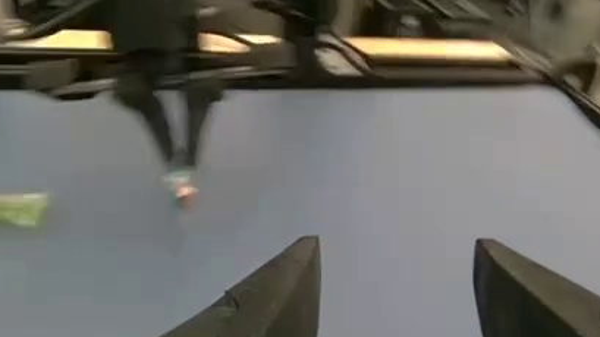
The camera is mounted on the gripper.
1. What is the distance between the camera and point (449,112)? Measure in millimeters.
556 millimeters
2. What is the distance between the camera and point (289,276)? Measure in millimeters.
82 millimeters
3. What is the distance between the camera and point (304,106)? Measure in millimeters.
544 millimeters
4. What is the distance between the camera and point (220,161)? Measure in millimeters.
444 millimeters
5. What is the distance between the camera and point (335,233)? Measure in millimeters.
372 millimeters
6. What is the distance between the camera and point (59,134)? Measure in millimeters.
464 millimeters
